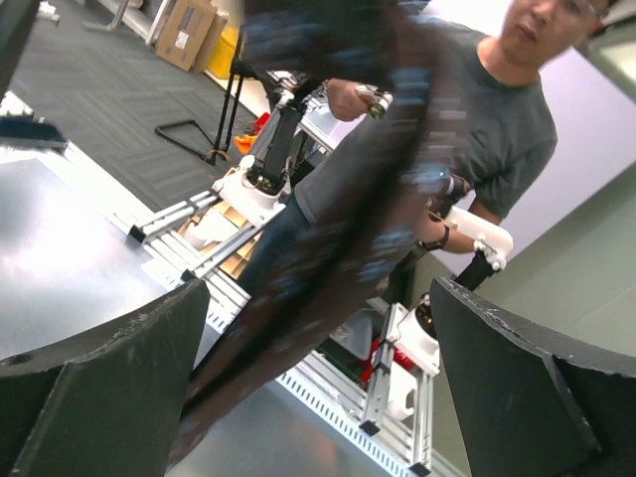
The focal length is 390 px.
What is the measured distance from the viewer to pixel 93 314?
1.789 feet

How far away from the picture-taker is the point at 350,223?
0.371 feet

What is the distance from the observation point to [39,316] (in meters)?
0.498

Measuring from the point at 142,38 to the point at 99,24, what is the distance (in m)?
0.395

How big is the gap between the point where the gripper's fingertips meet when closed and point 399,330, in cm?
79.2

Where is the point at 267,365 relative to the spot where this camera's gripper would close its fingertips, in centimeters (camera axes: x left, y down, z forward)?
(1.6, 2.4, -1.9)

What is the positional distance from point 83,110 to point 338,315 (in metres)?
2.635

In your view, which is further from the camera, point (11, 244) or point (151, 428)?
point (11, 244)

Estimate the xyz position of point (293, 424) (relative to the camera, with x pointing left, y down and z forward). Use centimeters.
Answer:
(4.5, 29.5, 62.3)

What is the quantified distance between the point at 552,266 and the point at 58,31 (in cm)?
346.7

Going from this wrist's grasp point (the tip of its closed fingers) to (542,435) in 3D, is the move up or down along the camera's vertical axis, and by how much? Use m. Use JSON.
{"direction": "down", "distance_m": 0.020}

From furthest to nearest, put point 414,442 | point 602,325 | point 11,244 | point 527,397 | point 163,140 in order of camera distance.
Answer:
point 163,140 → point 602,325 → point 414,442 → point 11,244 → point 527,397

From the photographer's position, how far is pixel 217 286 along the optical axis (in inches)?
29.09

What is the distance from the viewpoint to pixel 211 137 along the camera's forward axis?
2.968 meters

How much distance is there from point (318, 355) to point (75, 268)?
45.1 centimetres

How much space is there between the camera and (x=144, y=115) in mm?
2599

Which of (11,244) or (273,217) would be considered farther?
(273,217)

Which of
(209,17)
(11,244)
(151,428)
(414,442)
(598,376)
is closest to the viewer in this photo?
(598,376)

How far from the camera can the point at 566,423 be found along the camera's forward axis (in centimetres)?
6.7

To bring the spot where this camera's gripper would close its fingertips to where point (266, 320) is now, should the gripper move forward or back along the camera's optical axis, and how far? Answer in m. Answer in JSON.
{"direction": "back", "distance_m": 0.028}

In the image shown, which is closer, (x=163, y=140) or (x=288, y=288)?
(x=288, y=288)

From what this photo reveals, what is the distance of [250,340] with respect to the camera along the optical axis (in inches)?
4.91

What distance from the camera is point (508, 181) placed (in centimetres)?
88.9

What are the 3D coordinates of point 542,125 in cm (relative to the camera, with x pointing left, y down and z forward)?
(-48.7, -25.6, 84.9)

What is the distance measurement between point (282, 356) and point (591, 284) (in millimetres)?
1812

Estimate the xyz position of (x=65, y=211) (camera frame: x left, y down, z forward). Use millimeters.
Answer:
(429, -51, 644)

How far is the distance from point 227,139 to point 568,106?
84.61 inches
